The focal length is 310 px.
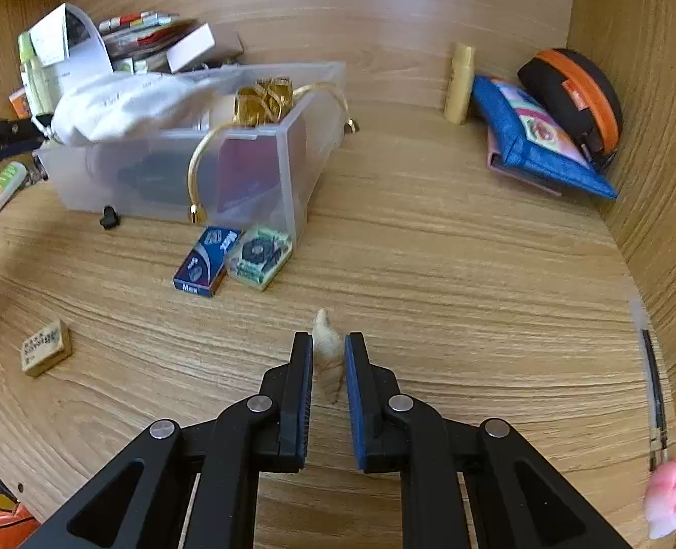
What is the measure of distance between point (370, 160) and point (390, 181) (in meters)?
0.035

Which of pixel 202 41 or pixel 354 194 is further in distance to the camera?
pixel 202 41

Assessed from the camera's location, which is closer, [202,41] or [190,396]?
[190,396]

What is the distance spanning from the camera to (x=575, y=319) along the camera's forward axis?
0.156 meters

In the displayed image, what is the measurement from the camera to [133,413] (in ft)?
0.385

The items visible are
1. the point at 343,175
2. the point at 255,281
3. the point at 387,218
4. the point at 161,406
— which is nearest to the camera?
the point at 161,406

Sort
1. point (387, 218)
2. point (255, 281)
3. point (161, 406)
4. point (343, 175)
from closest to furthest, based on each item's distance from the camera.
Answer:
point (161, 406) < point (255, 281) < point (387, 218) < point (343, 175)

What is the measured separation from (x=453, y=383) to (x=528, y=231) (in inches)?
5.68

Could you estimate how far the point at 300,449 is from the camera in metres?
0.065

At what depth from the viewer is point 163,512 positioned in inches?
1.72

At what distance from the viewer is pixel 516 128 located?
0.206m

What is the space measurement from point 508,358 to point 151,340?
189 millimetres

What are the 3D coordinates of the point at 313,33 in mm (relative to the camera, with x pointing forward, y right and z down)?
(308, -28, -301)

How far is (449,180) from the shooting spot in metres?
0.248

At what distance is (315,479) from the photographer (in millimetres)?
107

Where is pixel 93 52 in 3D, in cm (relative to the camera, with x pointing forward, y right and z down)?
(21.2, -28.5, -26.1)

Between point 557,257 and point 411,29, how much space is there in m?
0.307

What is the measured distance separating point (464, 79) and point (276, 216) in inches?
10.89

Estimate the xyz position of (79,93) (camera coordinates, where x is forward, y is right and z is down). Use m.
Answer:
(0.124, -0.165, -0.116)

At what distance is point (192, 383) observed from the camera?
0.132 m

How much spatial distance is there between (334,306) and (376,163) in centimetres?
15.3

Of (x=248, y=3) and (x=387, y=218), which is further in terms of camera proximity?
(x=248, y=3)

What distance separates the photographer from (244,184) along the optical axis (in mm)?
161
